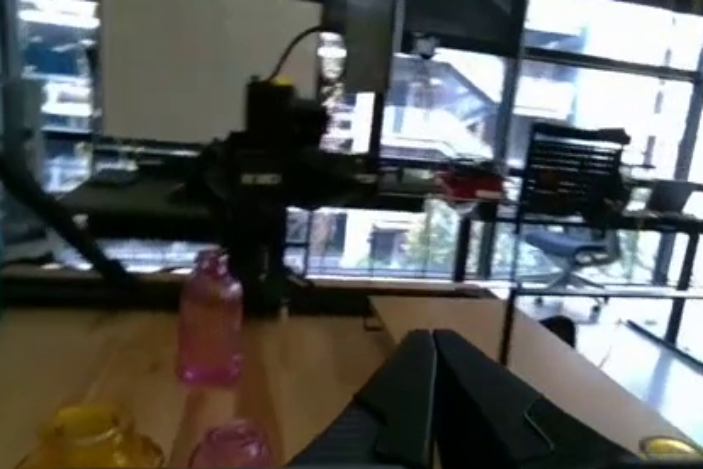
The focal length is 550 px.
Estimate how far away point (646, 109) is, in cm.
404.7
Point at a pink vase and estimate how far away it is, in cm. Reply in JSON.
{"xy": [209, 318], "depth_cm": 52.8}
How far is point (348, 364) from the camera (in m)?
0.623
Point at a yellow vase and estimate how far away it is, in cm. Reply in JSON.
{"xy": [89, 440], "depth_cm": 27.4}
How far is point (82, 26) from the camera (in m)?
2.991
